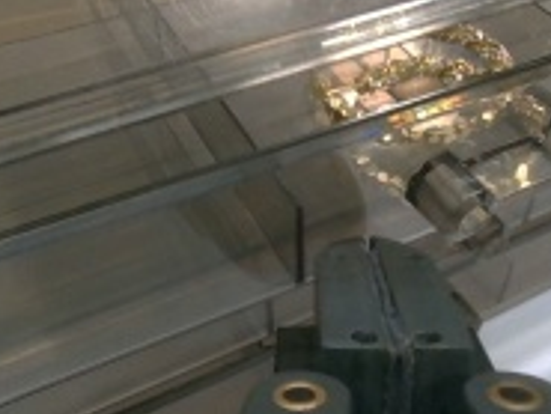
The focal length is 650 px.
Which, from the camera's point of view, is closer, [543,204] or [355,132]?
[355,132]

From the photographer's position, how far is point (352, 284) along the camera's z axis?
0.305 ft

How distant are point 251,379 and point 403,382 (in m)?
0.078

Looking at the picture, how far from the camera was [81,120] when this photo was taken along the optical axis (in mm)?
81

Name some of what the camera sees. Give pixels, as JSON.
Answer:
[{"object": "gold-coloured ornament", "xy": [412, 81]}, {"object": "clear latch", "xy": [498, 174]}]

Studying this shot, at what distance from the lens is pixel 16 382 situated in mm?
106

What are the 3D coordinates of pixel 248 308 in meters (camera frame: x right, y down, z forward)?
(-0.005, 0.018, 0.111)

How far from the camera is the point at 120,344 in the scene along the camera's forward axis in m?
0.113

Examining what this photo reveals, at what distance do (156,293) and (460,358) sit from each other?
0.054 metres

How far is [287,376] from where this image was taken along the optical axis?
0.074 meters

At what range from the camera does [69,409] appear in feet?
0.415

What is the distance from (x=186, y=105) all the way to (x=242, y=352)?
7.3cm

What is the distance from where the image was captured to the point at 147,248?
0.104 metres

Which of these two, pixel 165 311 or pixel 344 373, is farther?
pixel 165 311

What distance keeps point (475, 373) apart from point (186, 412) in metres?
0.086

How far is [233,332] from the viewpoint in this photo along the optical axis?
133 mm

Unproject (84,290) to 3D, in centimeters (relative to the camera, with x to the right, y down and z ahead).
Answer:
(-3.0, 1.3, 10.2)
